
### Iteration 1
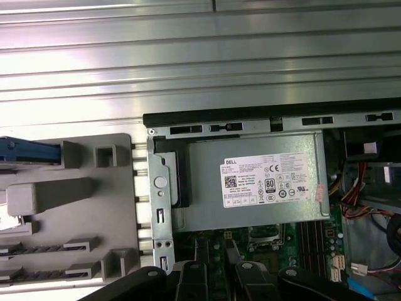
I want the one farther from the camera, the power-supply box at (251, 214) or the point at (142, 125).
The point at (142, 125)

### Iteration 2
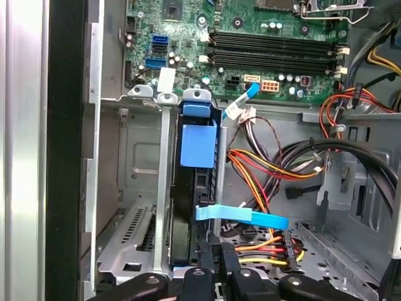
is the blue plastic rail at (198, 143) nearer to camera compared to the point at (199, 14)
Yes
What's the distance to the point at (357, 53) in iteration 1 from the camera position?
Approx. 38.9 cm
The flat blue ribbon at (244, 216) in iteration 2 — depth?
Approx. 16.9 cm
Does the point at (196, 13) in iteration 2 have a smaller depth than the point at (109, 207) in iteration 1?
Yes
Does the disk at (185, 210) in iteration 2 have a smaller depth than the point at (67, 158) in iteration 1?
Yes
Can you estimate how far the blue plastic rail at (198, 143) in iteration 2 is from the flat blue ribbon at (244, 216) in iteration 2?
Approx. 5.3 cm
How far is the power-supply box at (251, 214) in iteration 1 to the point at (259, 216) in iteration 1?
Approx. 0.7 cm
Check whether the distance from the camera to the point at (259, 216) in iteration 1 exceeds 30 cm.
No
